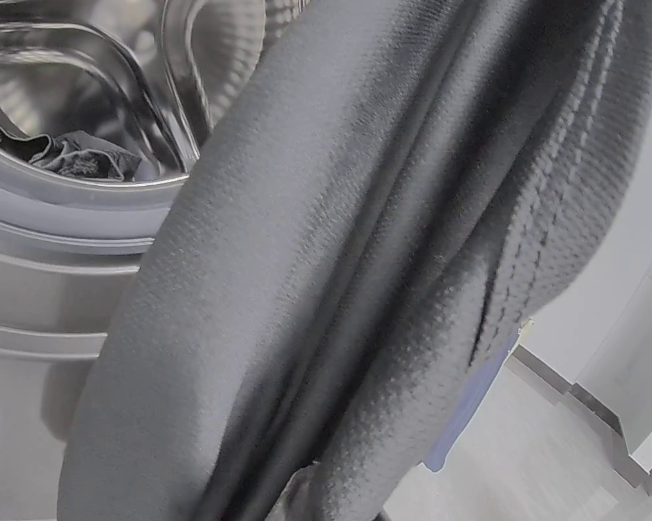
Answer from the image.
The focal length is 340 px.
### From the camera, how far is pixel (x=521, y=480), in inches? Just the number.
26.7

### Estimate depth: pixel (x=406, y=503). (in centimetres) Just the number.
45.9

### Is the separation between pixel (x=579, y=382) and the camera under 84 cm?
no

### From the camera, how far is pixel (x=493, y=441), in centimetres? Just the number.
81.5

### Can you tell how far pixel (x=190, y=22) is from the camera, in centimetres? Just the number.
34.7

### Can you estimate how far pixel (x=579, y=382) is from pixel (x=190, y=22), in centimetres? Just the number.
273.7

